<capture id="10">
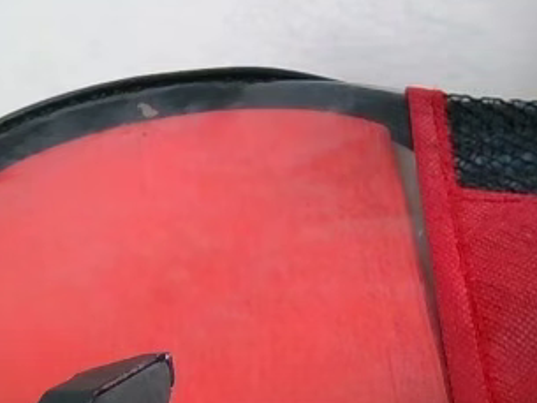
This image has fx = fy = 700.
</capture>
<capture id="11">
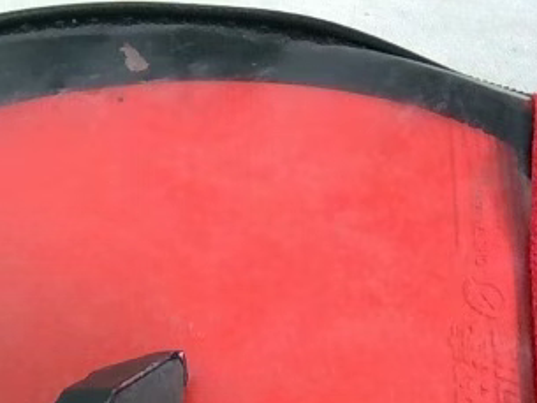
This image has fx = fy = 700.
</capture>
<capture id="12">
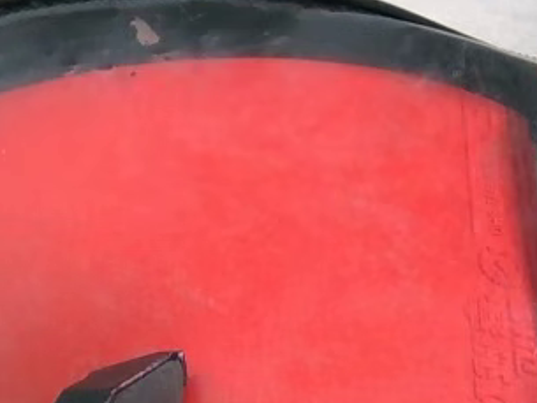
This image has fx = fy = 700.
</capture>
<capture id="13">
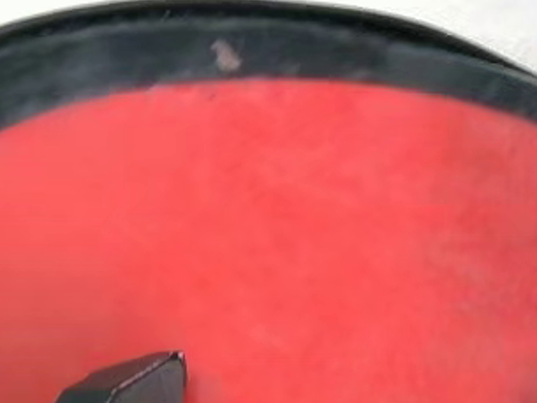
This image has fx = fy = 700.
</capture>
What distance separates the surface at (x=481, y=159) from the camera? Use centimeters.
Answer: 12.6
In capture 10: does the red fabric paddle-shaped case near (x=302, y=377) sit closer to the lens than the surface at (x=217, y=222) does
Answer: Yes.
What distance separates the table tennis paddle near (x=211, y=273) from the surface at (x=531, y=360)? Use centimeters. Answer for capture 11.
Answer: 5.3
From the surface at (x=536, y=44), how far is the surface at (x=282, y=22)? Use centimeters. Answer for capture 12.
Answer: 6.5
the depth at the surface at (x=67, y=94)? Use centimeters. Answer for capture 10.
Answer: 22.4
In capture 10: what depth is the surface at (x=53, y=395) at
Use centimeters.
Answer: 7.9
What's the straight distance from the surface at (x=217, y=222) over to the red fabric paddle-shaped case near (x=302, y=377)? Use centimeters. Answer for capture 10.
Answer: 5.4
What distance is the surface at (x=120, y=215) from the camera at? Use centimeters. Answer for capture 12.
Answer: 12.3
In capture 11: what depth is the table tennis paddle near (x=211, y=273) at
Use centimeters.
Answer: 11.7
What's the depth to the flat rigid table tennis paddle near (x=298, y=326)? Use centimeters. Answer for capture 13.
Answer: 11.0
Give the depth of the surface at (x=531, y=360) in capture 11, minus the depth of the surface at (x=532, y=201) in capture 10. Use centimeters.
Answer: -7.0
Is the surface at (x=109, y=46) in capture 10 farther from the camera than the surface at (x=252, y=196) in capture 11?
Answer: Yes.
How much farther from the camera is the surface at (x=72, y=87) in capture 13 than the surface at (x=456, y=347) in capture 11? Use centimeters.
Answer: 3.6
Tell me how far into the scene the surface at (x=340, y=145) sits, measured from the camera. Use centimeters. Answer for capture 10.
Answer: 20.1
